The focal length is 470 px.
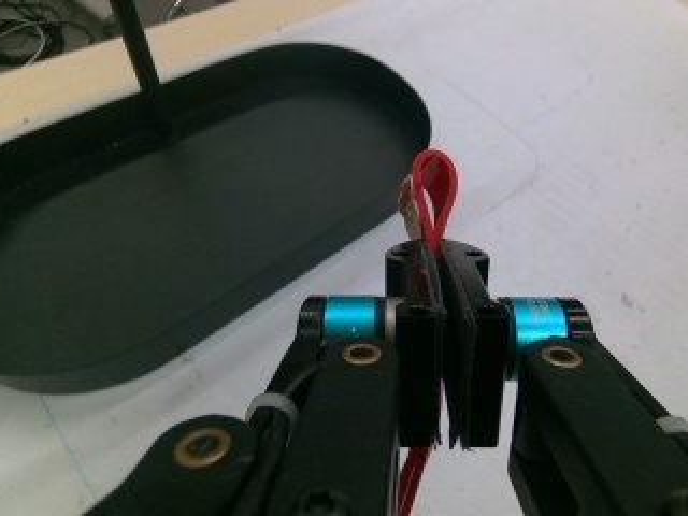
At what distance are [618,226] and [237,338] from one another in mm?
256

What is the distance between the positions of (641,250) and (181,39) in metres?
0.397

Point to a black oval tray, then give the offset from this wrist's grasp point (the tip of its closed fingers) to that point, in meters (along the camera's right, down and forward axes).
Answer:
(149, 246), offset (-0.131, -0.014, 0.166)

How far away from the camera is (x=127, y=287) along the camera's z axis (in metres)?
0.264

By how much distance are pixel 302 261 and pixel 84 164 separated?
15.8 cm

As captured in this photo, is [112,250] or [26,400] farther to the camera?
[112,250]

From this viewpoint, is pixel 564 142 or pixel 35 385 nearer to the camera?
pixel 35 385

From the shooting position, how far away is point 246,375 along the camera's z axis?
241 mm

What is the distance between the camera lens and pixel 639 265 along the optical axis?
0.285 metres

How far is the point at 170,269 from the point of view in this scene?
10.65 inches

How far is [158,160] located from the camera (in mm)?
312

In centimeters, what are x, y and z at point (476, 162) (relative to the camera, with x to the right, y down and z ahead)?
(9.5, -6.8, 32.7)

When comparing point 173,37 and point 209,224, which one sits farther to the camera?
point 173,37

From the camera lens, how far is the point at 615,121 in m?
0.360

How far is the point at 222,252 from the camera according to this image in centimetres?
27.8

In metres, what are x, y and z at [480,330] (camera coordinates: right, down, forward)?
(0.024, 0.012, 0.078)

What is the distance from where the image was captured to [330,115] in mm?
344

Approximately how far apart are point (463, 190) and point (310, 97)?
0.135 meters
